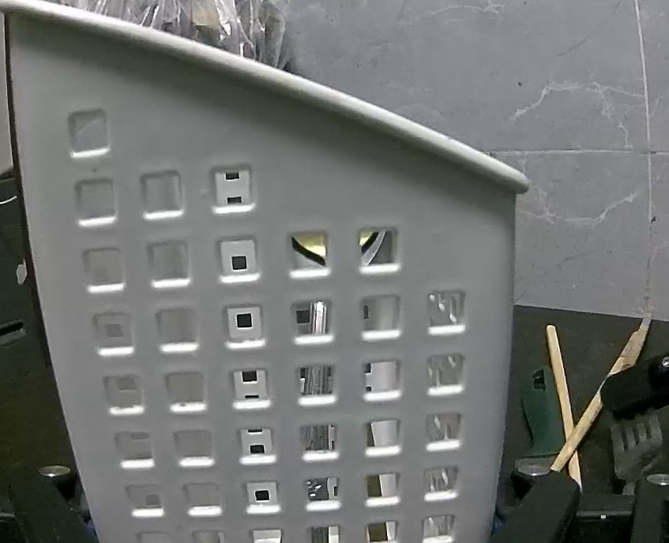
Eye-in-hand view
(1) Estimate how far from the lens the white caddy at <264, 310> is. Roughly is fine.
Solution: 0.09 metres from the camera.
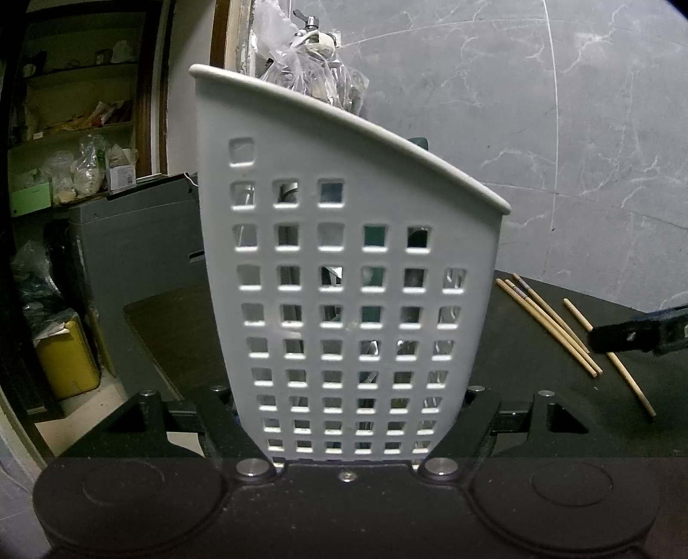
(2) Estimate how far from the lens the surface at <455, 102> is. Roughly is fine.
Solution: 0.46 metres from the camera.
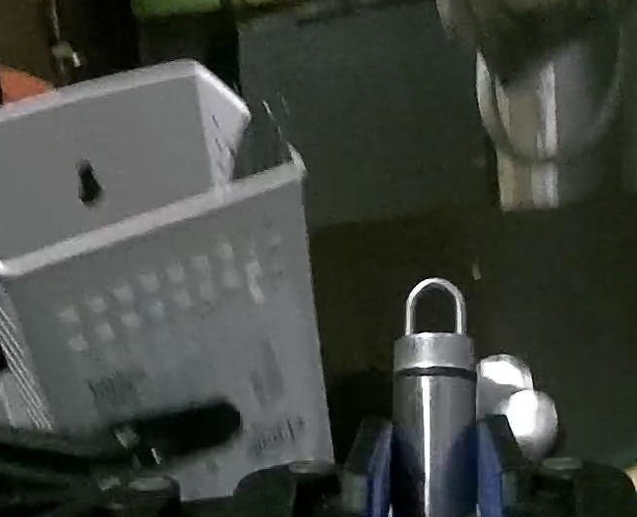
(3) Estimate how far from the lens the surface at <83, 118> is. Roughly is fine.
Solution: 0.28 metres from the camera.
